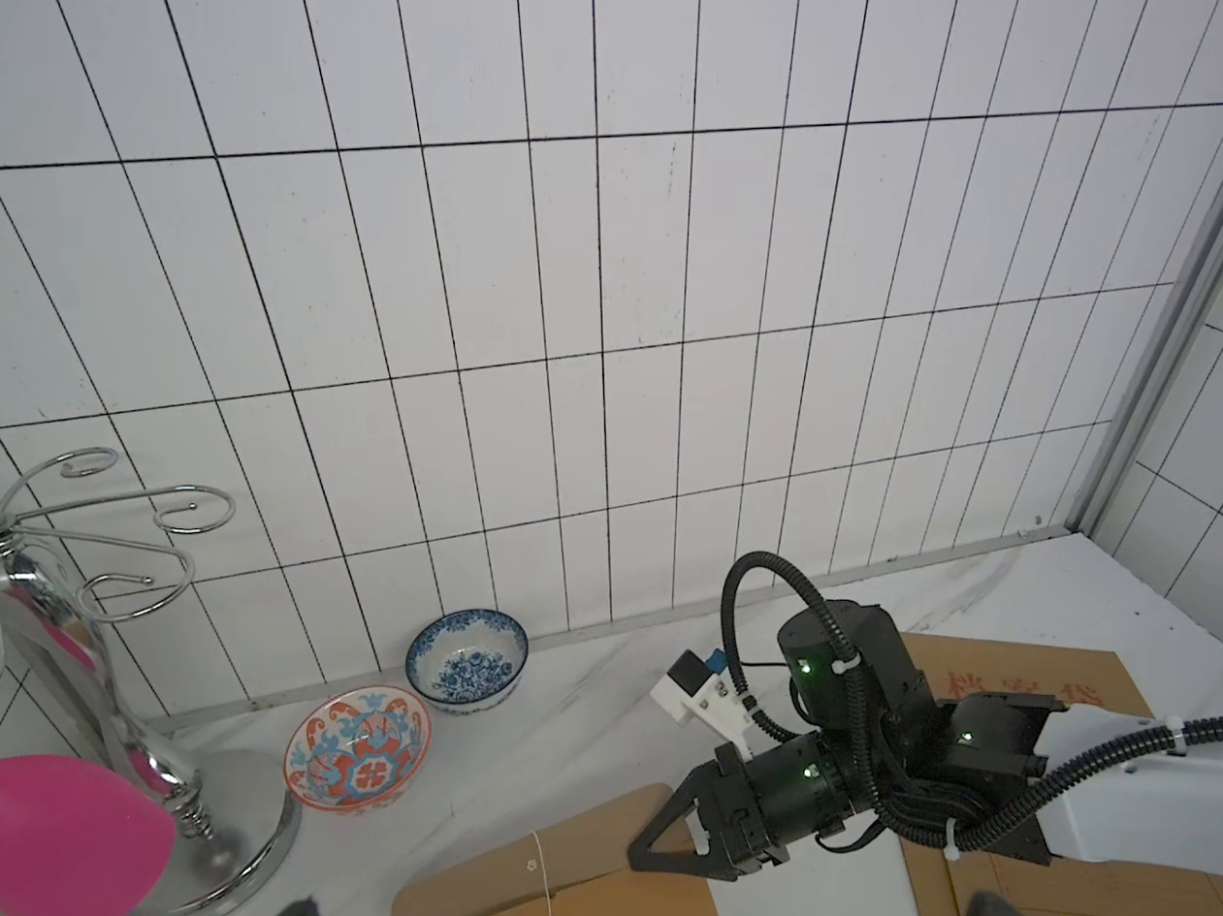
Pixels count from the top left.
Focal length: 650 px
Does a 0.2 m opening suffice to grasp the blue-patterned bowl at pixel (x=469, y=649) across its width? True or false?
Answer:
True.
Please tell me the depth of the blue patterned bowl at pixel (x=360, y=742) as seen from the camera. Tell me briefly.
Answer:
Depth: 0.678 m.
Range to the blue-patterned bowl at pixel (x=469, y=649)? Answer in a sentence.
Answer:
I'd say 0.695 m.
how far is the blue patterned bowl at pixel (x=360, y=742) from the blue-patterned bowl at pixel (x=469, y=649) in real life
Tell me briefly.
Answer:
roughly 0.142 m
